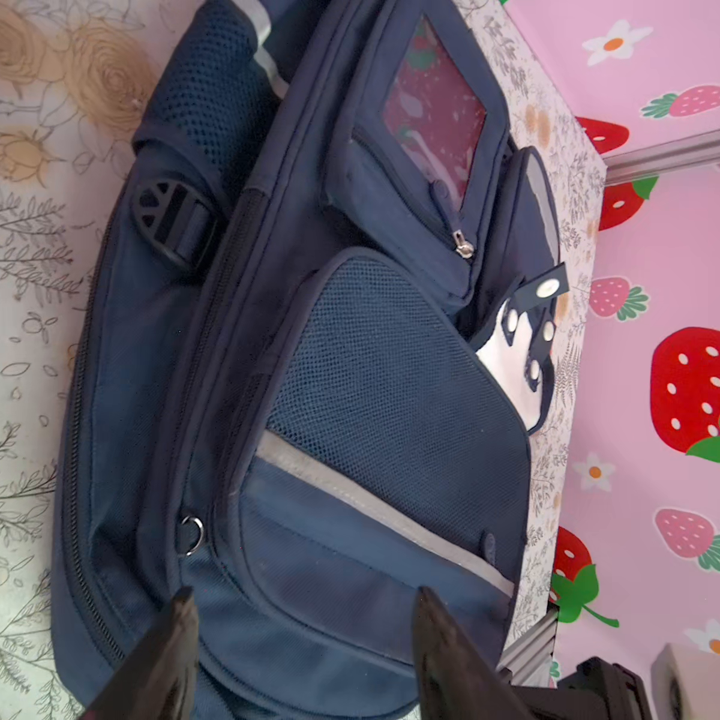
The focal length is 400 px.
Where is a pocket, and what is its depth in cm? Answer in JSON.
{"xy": [374, 503], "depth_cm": 18.6}
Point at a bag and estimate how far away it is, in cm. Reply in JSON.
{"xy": [294, 453], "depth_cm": 15.6}
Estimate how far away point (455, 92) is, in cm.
24.7
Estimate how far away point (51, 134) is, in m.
0.175
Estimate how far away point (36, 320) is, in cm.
17.9
